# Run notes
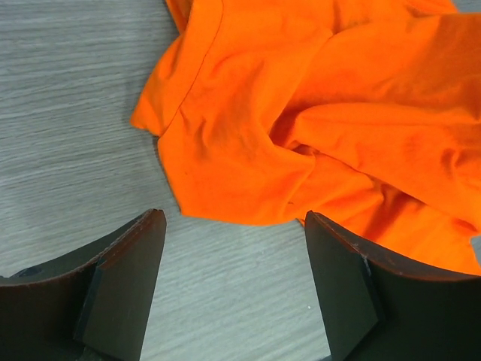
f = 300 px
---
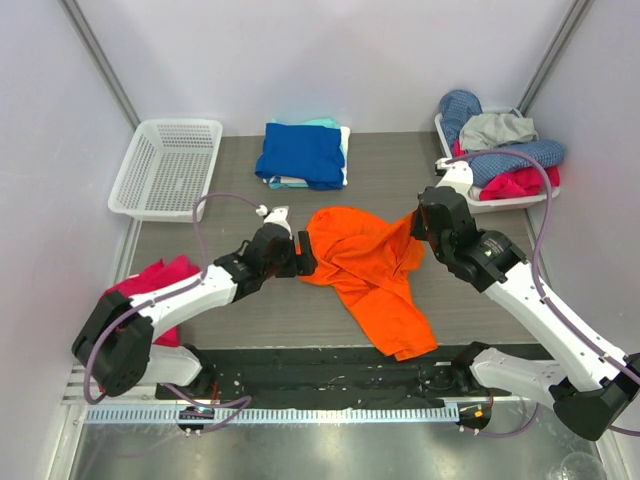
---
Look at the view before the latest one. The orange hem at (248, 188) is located 7.0 centimeters from the end effector's fingertips.
